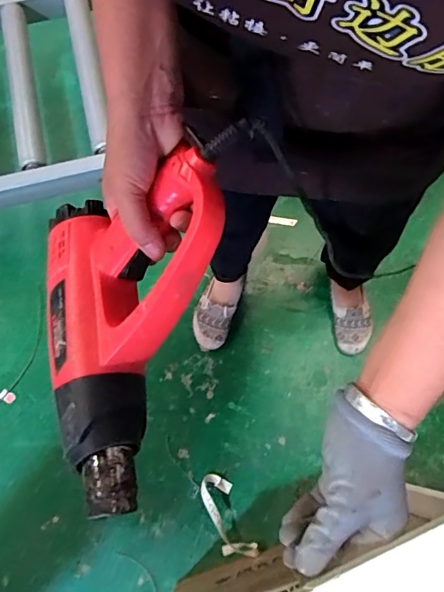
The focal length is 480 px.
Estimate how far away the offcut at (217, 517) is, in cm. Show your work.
Edge pixels: (211, 473), (243, 556)
Real span ≈ 19.1 cm
Span in the image = √((243 - 211)² + (556 - 473)²) = 89 px
Depth = focal length × real span / span in the image = 480 × 19.1 / 89 = 103.0 cm
